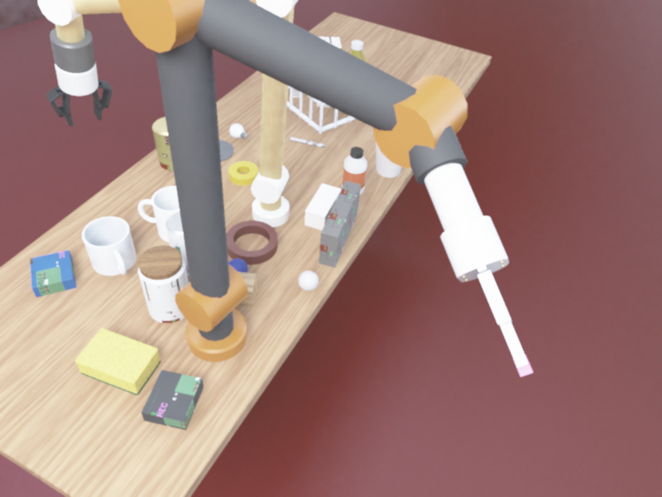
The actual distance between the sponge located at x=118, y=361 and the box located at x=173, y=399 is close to 4.6 inches.
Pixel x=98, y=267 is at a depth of 44.1 inches.
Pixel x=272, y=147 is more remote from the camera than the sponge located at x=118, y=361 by 6.6 inches.
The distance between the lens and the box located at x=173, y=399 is 36.1 inches.
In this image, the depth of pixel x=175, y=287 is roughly 39.1 inches.
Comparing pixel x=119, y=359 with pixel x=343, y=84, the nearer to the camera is pixel x=343, y=84.
